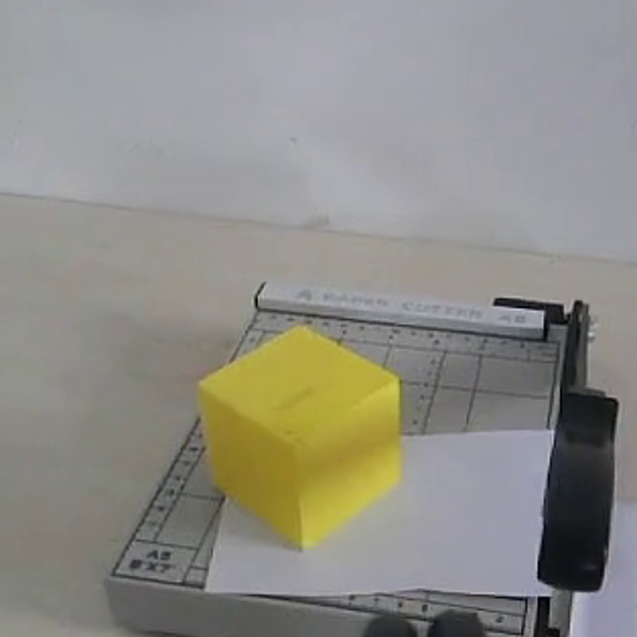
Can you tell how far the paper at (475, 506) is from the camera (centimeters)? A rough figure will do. 45 centimeters
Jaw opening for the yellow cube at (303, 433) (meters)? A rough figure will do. 0.09 meters
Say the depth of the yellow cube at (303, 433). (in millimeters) 394 millimeters
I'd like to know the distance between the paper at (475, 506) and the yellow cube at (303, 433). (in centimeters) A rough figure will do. 9 centimeters
